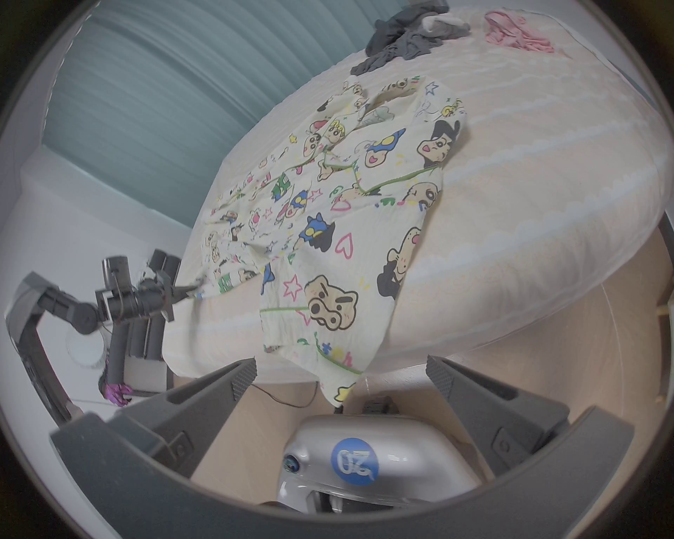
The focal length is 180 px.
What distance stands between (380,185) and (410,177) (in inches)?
1.23

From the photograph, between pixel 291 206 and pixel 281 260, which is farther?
pixel 291 206

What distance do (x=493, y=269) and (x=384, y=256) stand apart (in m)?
0.086

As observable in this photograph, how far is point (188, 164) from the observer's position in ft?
4.344

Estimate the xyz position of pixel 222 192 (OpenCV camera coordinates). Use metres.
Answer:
(-0.458, -0.308, 0.621)

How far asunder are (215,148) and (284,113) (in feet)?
3.863

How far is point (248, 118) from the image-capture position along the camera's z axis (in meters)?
1.133

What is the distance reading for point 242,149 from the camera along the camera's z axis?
805mm

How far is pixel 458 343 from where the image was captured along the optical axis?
11.6 cm

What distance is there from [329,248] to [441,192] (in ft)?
0.394

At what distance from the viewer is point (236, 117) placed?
109.7cm

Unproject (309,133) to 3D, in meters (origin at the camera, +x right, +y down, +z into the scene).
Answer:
(-0.056, -0.273, 0.309)

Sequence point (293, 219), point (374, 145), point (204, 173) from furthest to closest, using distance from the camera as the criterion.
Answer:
point (204, 173) > point (293, 219) > point (374, 145)

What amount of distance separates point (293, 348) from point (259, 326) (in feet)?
0.230

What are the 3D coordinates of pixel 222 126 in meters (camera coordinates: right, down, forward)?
(-0.975, -1.212, 1.125)

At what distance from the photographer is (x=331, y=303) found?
0.511ft

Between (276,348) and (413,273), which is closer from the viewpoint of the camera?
(413,273)

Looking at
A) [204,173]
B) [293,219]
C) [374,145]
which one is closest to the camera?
[374,145]

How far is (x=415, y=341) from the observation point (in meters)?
0.124

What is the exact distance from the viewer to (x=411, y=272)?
0.141 metres

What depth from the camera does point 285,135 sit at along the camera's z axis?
0.464 meters

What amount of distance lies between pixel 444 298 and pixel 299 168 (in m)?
0.292

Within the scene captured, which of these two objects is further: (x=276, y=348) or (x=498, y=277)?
(x=276, y=348)
